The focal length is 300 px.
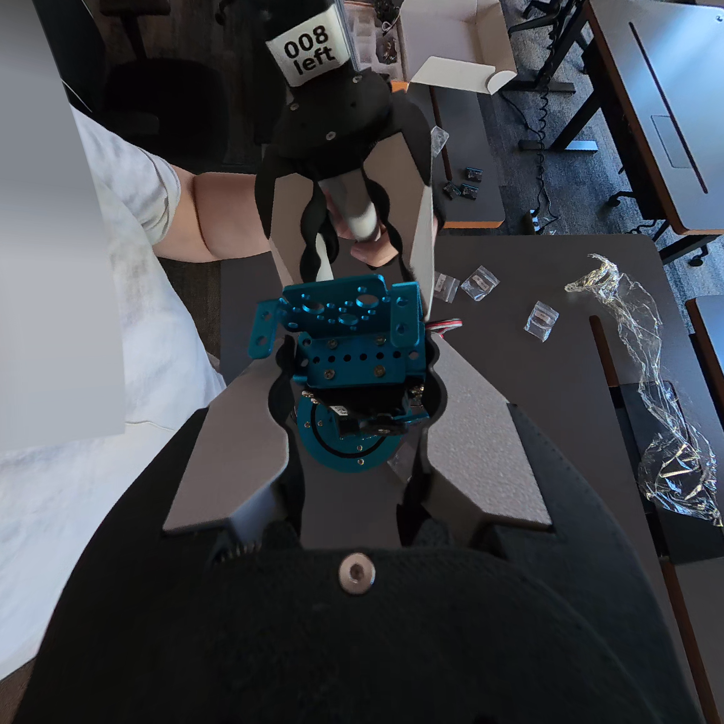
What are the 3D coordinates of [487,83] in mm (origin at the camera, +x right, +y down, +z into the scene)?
(400, -889, 968)

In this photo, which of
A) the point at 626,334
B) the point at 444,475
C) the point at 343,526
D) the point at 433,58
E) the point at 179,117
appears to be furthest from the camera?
the point at 179,117

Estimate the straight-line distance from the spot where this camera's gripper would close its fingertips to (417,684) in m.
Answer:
0.13

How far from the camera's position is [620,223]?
6.348 feet

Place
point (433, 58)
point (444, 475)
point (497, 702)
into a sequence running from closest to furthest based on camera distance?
point (497, 702) → point (444, 475) → point (433, 58)

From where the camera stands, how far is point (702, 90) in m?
1.30

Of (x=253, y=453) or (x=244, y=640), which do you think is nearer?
(x=244, y=640)

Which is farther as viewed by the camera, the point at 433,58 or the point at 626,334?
the point at 433,58

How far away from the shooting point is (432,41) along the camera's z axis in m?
1.03

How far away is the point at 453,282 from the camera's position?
0.48m

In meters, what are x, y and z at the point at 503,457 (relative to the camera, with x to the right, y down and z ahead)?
(0.035, 0.023, 0.075)

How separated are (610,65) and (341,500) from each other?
2011 millimetres

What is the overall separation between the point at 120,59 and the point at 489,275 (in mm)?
2617

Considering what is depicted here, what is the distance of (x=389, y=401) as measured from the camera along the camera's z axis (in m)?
0.13

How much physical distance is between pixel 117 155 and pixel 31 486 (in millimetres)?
277

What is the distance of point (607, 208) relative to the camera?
1953 millimetres

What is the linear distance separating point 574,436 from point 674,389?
0.20 meters

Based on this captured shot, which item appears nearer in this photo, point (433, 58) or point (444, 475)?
point (444, 475)

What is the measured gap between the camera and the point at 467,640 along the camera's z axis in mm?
43

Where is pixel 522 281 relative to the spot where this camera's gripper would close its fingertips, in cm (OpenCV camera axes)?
(26.8, -12.0, 35.1)

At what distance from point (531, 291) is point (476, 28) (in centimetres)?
121.4

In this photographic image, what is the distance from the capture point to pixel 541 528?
0.06m

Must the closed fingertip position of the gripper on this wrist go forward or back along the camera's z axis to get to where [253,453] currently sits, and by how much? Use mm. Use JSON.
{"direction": "back", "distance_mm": 77}

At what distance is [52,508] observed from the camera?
0.633 ft

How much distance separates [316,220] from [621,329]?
562 mm

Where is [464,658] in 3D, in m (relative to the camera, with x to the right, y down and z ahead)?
(0.014, 0.041, 0.041)

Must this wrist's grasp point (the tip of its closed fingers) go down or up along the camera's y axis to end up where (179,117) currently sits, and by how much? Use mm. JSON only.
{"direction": "up", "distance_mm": 943}
